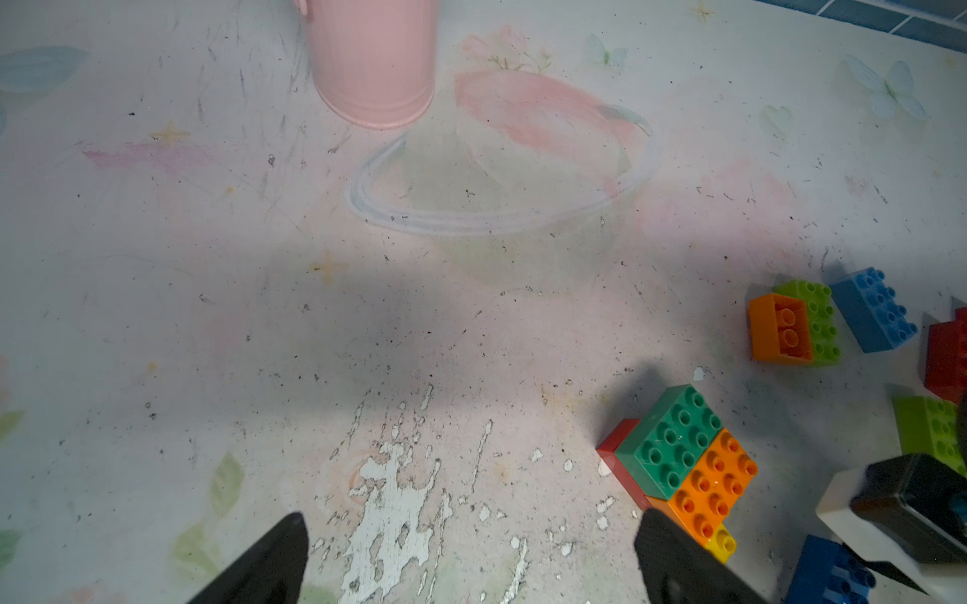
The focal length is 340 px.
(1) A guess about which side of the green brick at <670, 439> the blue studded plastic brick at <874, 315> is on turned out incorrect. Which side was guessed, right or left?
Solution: left
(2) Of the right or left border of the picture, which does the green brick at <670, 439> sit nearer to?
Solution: right
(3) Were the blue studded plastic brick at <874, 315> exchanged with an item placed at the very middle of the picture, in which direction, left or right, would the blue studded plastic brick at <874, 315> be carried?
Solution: left
